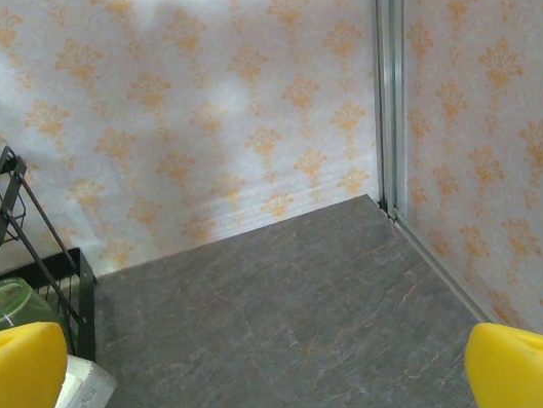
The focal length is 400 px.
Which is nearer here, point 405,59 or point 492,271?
point 492,271

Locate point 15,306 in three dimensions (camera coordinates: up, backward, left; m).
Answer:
(-0.111, -0.430, 0.277)

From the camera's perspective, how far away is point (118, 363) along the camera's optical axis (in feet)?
1.77

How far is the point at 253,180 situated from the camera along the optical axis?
26.21 inches

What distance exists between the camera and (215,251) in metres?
0.69

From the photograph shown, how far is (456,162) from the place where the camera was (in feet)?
1.76

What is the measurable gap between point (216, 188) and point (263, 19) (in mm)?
268

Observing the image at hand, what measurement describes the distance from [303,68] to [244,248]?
0.30 meters

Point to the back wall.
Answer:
(189, 82)

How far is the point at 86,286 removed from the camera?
0.60 metres

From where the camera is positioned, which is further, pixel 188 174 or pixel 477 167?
pixel 188 174

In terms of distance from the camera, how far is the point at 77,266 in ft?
2.11

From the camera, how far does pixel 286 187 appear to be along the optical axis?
0.69 meters

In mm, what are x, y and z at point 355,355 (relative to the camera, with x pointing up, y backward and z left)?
(-182, -490, -101)

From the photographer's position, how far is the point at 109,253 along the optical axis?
671mm

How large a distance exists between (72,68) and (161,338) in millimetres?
381

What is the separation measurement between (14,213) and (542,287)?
70.6 cm

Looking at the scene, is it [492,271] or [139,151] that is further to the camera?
[139,151]
